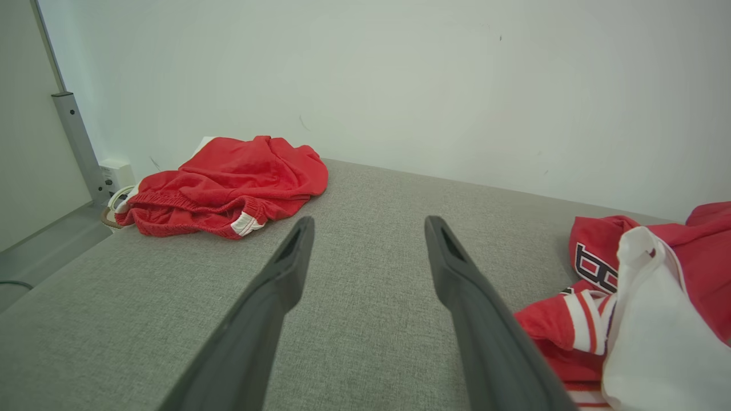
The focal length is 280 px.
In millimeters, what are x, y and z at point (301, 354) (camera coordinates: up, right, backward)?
(-98, -45, -195)

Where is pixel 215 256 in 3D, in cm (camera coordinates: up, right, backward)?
(-3.8, -14.5, -26.4)

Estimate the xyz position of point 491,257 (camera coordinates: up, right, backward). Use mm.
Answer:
(-42, 134, -287)

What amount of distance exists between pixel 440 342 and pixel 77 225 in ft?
3.224

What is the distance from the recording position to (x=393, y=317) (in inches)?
8.69

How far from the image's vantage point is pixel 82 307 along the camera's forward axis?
0.214m

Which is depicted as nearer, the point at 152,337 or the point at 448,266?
the point at 448,266

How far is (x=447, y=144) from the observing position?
0.628 metres

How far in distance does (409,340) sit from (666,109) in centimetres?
72.0

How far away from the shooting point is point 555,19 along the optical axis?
491 mm

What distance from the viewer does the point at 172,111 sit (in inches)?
27.60

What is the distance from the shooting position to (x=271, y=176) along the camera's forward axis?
0.361 m

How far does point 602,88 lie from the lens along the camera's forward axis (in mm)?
525

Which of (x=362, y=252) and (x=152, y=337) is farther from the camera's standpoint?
(x=362, y=252)

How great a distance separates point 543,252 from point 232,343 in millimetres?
334

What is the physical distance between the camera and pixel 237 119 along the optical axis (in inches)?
26.90

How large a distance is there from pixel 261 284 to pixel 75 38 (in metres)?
1.039

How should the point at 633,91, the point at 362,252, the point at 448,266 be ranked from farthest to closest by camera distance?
the point at 633,91 > the point at 362,252 > the point at 448,266

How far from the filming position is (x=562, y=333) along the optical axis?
7.32 inches

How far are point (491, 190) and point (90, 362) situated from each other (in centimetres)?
50.5

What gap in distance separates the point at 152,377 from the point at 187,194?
20.1 cm

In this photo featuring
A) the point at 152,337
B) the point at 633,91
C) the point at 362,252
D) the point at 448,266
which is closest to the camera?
the point at 448,266

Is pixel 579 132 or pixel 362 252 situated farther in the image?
pixel 579 132
